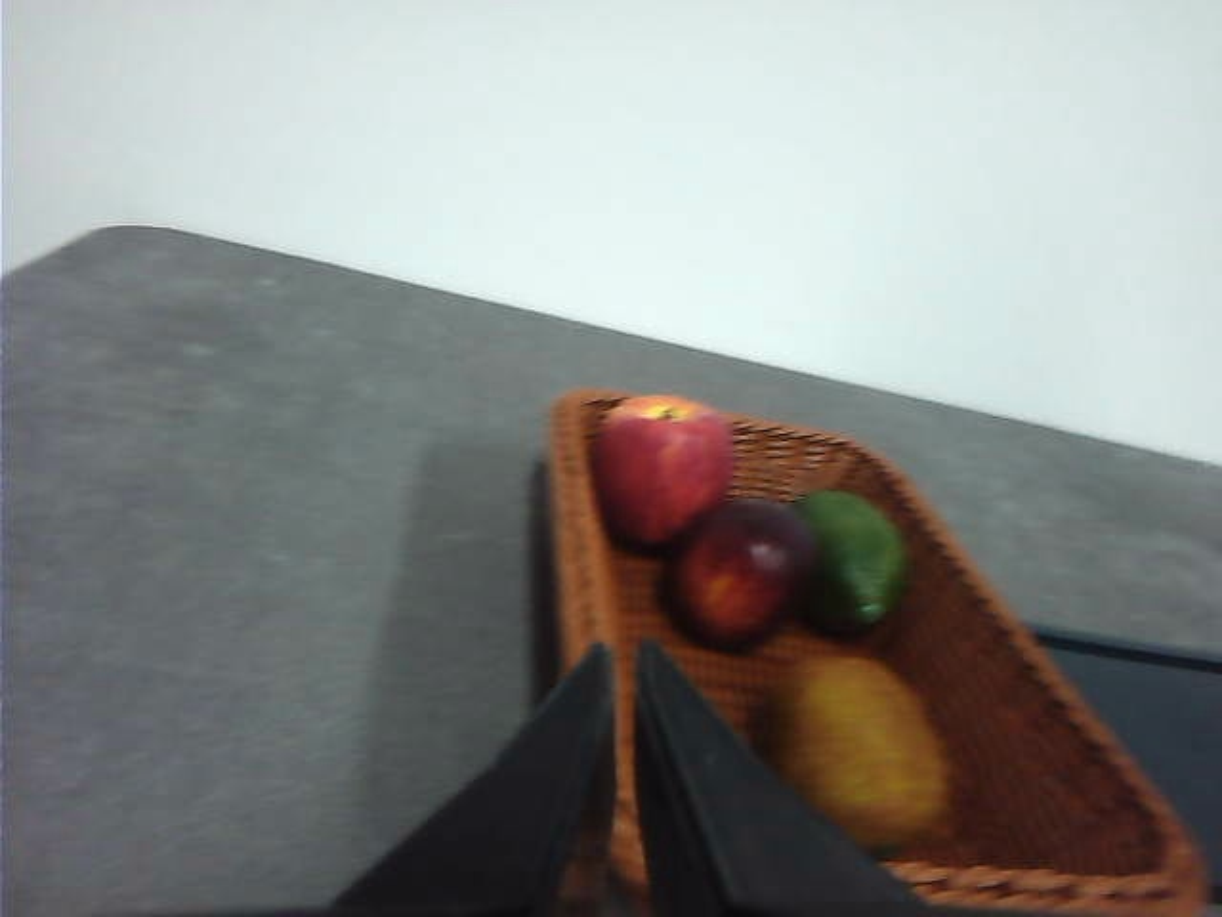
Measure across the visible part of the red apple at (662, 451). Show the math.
Real size ≈ 7.3 cm
Edges: (662, 396), (662, 545)
Size in pixels = 545 − 396 = 149 px
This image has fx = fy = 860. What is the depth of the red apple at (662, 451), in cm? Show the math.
Distance = focal length × real size ÷ size in pixels = 860 × 7.3 ÷ 149 = 42.1 cm
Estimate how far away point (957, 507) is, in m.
0.611
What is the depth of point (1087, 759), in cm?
29.8
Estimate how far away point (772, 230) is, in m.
0.717
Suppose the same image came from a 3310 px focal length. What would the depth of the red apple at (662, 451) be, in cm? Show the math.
Distance = focal length × real size ÷ size in pixels = 3310 × 7.3 ÷ 149 = 162.2 cm
